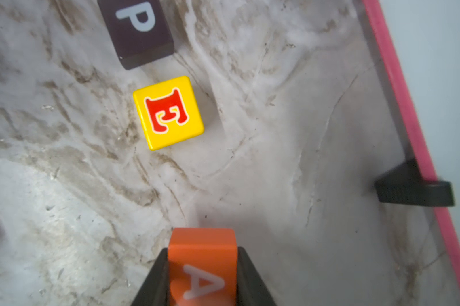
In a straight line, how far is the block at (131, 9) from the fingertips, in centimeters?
12.1 centimetres
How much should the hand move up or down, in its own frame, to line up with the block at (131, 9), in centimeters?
up 10.3 centimetres
